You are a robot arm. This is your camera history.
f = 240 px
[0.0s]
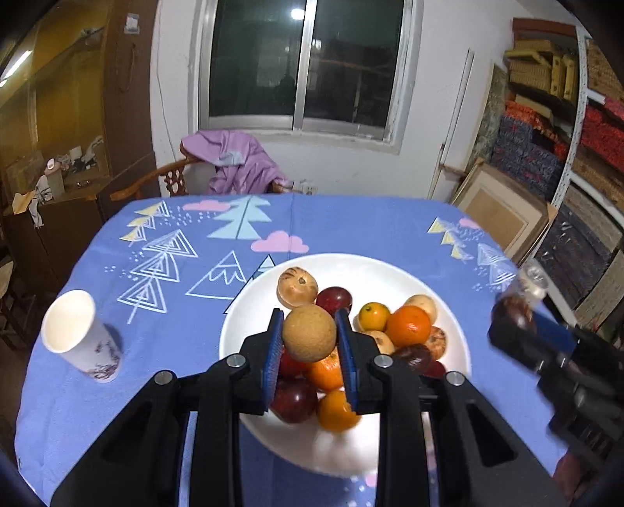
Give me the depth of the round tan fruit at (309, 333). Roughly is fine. roughly 10 cm
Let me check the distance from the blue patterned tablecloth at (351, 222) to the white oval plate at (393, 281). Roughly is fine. roughly 17 cm
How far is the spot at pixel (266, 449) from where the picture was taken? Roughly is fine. roughly 15 cm
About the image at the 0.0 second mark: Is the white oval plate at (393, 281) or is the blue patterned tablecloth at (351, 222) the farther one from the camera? the blue patterned tablecloth
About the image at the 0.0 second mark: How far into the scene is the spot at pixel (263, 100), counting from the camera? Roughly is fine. roughly 110 cm
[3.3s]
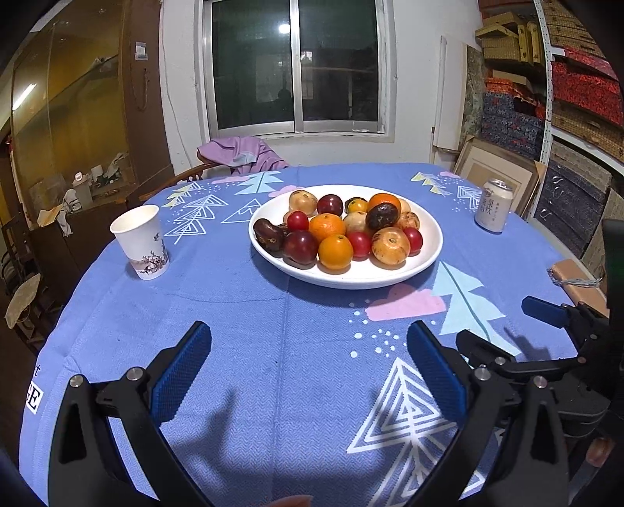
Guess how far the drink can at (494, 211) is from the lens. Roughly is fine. roughly 33 cm
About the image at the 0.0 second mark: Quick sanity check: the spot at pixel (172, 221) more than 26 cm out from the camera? yes
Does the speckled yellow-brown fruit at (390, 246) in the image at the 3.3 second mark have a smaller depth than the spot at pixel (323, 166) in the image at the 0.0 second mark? yes
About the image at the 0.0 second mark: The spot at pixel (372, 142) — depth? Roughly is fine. roughly 122 cm
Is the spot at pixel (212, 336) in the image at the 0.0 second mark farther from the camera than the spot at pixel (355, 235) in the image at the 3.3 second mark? no
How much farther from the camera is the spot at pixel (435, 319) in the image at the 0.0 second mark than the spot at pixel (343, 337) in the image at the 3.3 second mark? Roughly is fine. 4 cm
